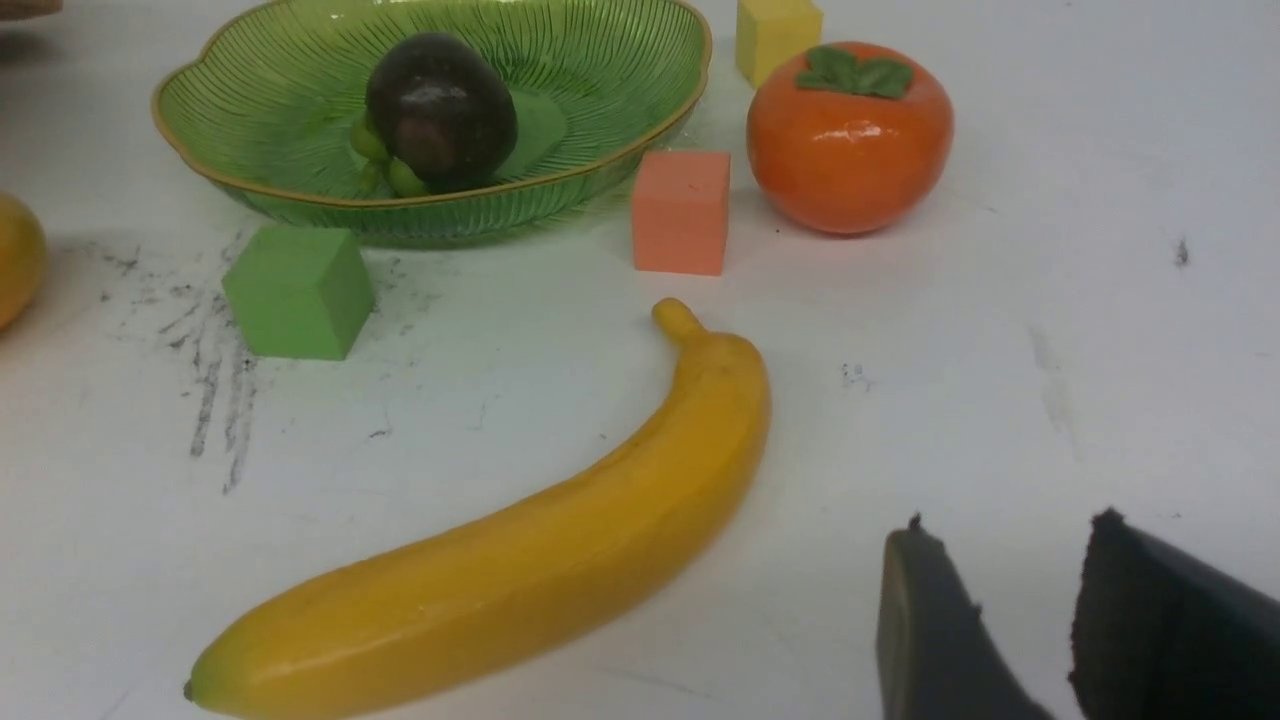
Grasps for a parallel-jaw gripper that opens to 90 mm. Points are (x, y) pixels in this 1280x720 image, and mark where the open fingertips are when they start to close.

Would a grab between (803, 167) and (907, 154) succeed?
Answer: No

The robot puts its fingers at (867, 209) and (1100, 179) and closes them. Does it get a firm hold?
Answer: No

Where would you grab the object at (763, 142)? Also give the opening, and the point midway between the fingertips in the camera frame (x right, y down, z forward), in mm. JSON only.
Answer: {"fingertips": [[733, 140], [966, 156]], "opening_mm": 90, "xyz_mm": [73, -89, 356]}

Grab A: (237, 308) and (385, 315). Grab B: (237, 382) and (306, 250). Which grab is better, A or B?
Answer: A

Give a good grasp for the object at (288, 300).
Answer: [[207, 320], [410, 306]]

